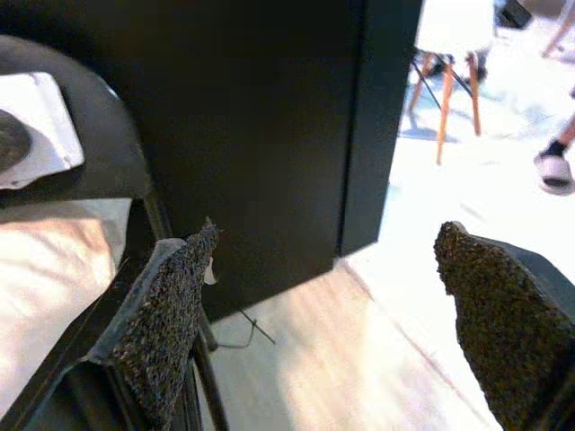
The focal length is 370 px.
**At what distance from the camera does the spot at pixel column 128, row 409 appear in cm? Round it.**
6cm.

**Between the spot at pixel column 480, row 288 and the spot at pixel column 320, row 289, which is at greater depth?**
The spot at pixel column 320, row 289.

**Give me the depth of the spot at pixel column 535, row 360. Report lengths in cm. Round it.**
7cm.

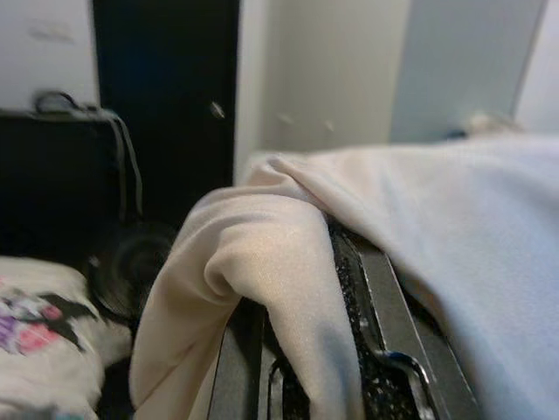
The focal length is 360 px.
**At what distance from the camera does the spot at pixel column 22, row 388 appear in cm? Round it.**
58cm.

**Between the spot at pixel column 542, row 170 and the spot at pixel column 245, row 315, which is at greater depth?**
The spot at pixel column 542, row 170.

**Give me the depth of the spot at pixel column 361, row 234. Report lengths in cm. Round it.**
8cm.

